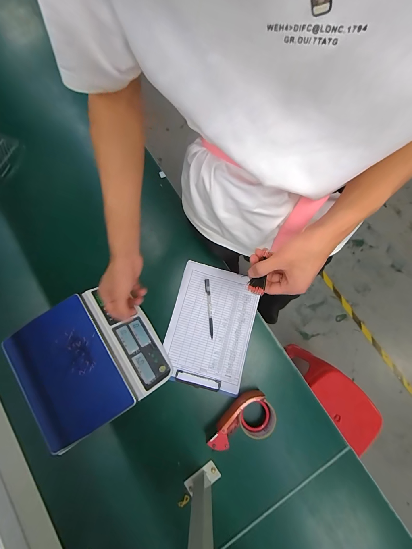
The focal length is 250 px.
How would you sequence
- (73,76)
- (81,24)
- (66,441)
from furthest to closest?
(66,441) > (73,76) > (81,24)

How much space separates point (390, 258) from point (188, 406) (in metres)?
1.585

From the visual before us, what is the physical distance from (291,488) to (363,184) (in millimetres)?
691

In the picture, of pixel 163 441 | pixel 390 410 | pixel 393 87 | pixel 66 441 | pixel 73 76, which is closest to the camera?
pixel 393 87

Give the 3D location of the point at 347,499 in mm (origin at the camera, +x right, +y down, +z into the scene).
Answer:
(327, 520, 578)

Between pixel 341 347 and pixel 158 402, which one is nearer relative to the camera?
pixel 158 402

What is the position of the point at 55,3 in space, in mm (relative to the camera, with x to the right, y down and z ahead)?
(-150, -270, 249)

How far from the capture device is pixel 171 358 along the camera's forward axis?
0.643 metres

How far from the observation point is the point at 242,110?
28.4cm

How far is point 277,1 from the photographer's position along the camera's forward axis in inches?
7.88

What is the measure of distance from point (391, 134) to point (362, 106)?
4.8 cm

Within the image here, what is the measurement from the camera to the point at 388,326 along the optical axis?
1549 mm

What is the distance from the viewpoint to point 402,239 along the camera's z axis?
157.9 centimetres

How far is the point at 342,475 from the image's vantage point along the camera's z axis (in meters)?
0.593

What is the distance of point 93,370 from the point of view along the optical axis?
0.533 meters

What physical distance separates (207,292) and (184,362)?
0.632 feet

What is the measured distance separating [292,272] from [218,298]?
1.169 ft

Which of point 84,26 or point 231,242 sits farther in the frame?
point 231,242

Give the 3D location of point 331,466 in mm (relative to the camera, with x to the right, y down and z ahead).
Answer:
(304, 462, 604)

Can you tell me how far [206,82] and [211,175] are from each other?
5.89 inches

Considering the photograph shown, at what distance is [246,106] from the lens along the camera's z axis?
0.918 ft

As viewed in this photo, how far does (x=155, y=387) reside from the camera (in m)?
0.563

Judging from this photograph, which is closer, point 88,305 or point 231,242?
point 231,242
